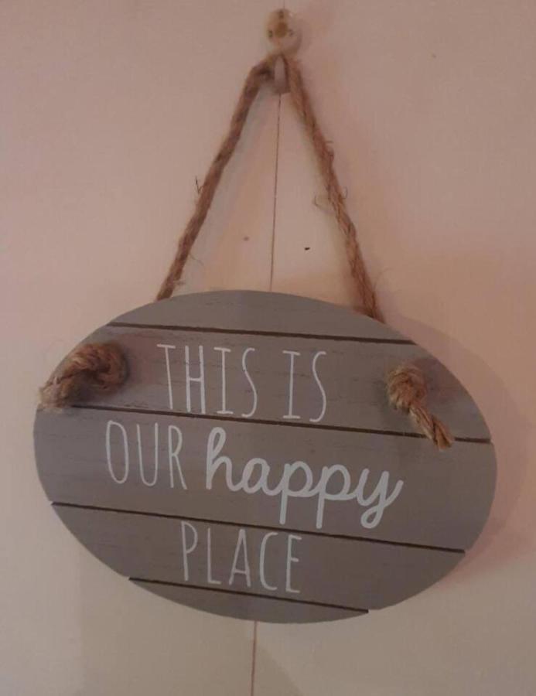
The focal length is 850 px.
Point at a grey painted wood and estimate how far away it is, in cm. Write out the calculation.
Location: (270, 455)
Opposite edges: (35, 428), (493, 493)
Apparent size = √((493 - 35)² + (493 - 428)²) = 463 px
True size ≈ 25.3 cm
Distance = focal length × true size / apparent size = 850 × 25.3 / 463 = 46.4 cm
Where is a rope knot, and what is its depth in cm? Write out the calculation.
Location: (85, 375)
Opposite edges: (40, 401), (123, 353)
Apparent size = √((123 - 40)² + (401 - 353)²) = 96 px
True size ≈ 5.2 cm
Distance = focal length × true size / apparent size = 850 × 5.2 / 96 = 46.0 cm
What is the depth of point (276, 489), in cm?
46.6
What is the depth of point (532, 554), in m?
0.48
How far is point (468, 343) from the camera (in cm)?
47.1
